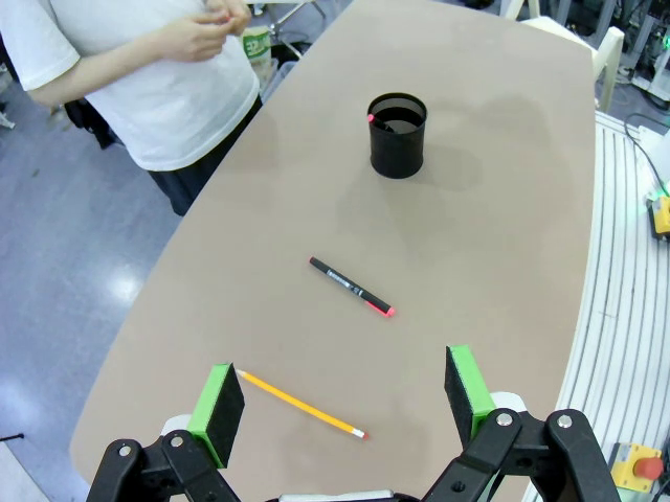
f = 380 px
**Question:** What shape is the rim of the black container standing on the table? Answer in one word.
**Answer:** Round

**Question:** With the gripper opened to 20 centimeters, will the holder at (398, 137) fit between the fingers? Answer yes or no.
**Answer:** Yes.

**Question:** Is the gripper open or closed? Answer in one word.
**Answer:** Open

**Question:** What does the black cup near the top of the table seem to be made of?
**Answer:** It seems to be made of black metal mesh.

